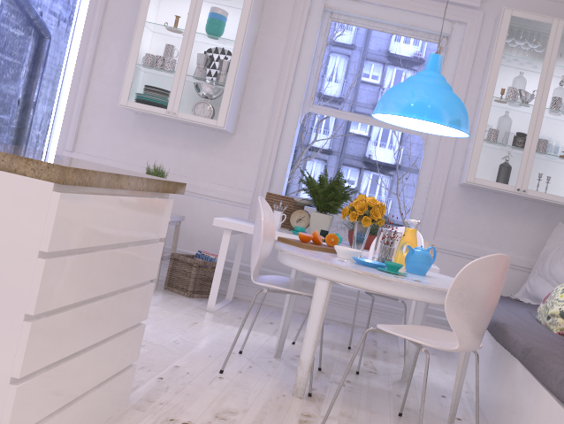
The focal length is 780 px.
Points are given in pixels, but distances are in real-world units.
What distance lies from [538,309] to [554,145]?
1.63 meters

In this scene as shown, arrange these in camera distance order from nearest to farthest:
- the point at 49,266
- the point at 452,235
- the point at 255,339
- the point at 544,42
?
the point at 49,266 < the point at 255,339 < the point at 544,42 < the point at 452,235

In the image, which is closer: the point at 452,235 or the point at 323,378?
the point at 323,378

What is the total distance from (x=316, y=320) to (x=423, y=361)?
1.81 meters

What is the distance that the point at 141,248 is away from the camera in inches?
106

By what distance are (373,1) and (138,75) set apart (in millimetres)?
1893

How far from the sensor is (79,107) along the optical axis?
634cm

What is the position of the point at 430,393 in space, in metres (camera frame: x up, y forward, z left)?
(-0.98, 4.20, -0.81)

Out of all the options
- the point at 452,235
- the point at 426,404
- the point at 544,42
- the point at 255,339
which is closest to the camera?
the point at 426,404

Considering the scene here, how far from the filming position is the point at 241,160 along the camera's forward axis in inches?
244

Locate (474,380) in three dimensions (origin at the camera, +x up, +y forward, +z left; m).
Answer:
(-0.98, 4.50, -1.12)

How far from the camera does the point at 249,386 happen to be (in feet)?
11.7

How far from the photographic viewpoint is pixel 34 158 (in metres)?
2.04

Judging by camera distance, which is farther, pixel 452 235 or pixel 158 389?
pixel 452 235

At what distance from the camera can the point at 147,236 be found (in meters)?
2.73

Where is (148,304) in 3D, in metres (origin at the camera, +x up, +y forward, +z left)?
(-0.34, 2.94, 0.49)

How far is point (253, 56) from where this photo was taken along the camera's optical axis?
20.3 ft

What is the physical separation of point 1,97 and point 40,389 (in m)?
5.36

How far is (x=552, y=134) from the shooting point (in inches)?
217

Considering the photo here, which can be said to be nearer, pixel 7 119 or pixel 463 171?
pixel 463 171

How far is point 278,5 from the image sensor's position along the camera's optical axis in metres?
6.17

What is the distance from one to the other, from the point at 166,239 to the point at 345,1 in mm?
2345

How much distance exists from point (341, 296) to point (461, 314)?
10.1 ft
